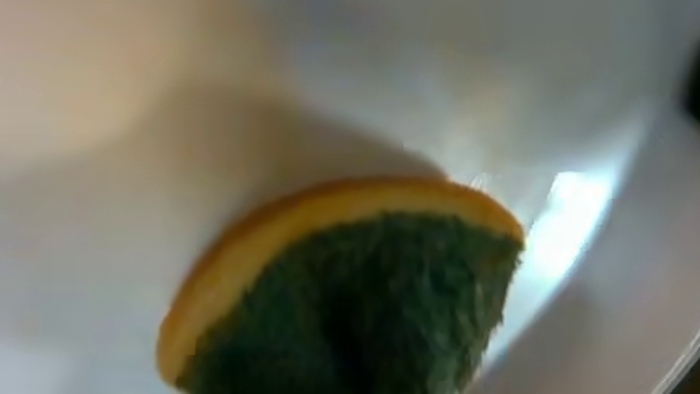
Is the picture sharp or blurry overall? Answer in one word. Blurry
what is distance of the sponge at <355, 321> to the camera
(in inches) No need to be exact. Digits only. 3
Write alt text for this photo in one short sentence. A yellow-orange and dark green sponge-like object rests on a pale, shiny surface.
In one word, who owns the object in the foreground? Unknown
